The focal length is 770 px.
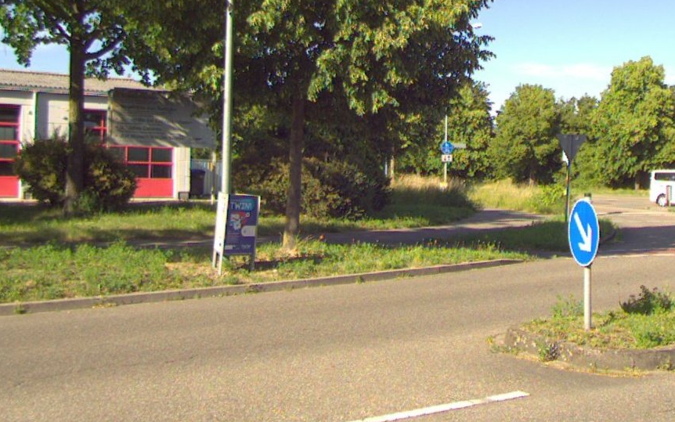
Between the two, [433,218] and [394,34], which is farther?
[433,218]

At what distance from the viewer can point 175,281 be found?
10.8m

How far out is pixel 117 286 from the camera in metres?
10.4

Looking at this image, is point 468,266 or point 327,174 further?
point 327,174

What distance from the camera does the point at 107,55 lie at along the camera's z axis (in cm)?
2055

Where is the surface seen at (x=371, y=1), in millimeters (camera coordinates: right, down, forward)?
(528, -3073, 11568)

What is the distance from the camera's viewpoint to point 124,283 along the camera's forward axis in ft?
33.9

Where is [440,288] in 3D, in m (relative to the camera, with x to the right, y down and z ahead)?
(1.45, 1.03, 10.82)

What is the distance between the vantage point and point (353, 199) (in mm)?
22638

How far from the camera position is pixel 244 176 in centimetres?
2219

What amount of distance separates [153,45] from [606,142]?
6423 centimetres

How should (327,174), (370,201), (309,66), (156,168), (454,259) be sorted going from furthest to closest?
(156,168)
(370,201)
(327,174)
(454,259)
(309,66)

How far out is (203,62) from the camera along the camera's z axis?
12.3 m

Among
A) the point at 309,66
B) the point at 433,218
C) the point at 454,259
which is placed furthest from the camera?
the point at 433,218

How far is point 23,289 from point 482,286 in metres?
6.10

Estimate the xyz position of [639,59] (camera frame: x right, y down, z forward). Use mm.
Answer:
(27263, -13170, 67617)

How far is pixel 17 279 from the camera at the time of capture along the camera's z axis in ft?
33.6

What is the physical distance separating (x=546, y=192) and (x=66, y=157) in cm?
2302

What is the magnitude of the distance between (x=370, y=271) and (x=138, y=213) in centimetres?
887

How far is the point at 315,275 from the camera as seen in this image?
38.9 feet

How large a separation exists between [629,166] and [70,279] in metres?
65.7

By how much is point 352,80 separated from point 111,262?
4845mm

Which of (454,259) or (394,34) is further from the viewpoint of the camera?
(454,259)
